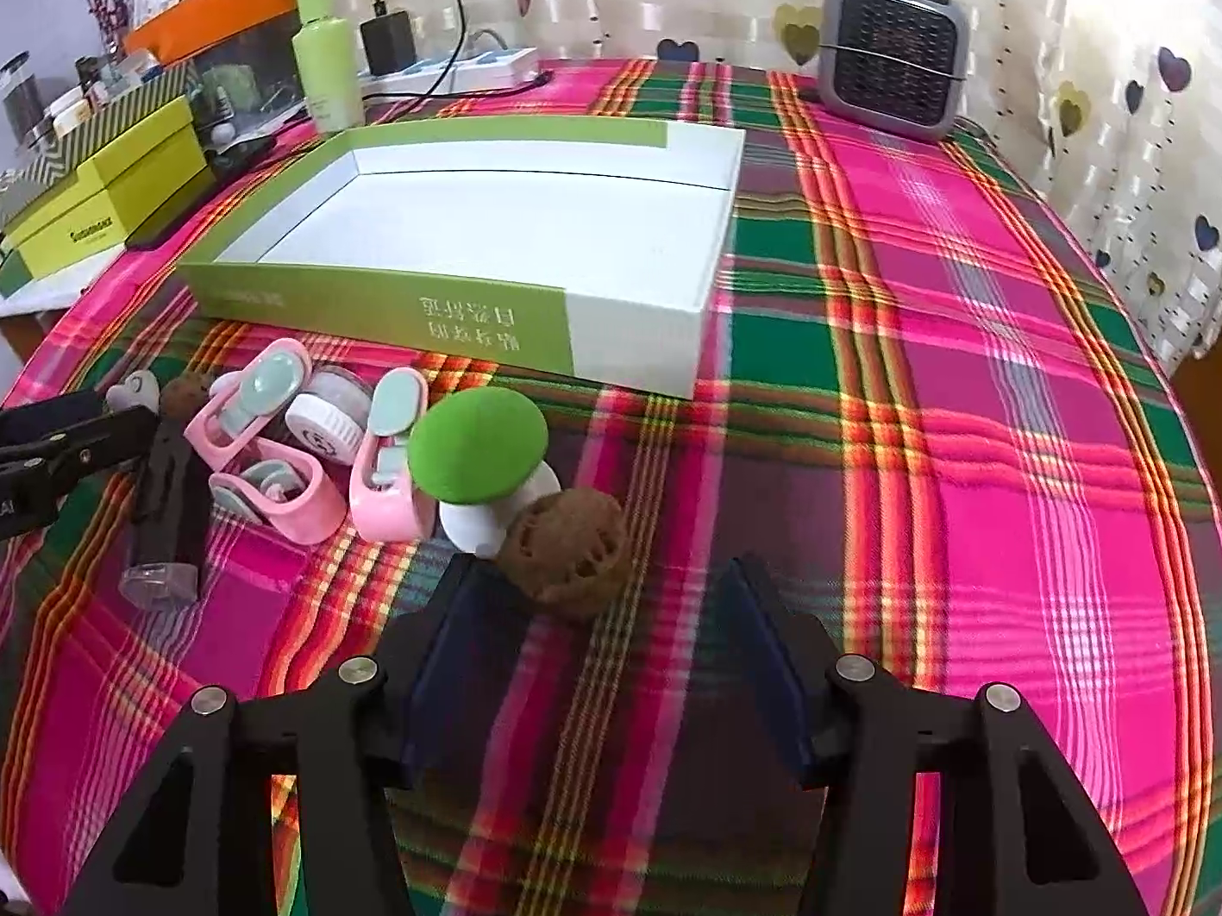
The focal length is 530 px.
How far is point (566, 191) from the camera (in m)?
0.25
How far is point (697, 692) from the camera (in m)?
0.11
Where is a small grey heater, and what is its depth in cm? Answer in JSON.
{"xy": [893, 41], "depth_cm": 26.5}
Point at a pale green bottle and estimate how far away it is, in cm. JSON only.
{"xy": [328, 65], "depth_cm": 31.5}
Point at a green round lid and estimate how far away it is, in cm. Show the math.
Pixel: (476, 442)
Edges: (408, 459), (547, 431)
Size in the image = √((547 - 408)² + (459 - 431)²) = 142 px
Actual size ≈ 3.3 cm
Depth = focal length × actual size / size in the image = 530 × 3.3 / 142 = 12.3 cm
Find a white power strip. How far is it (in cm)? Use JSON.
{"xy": [500, 69], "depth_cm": 38.6}
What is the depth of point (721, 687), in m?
0.11
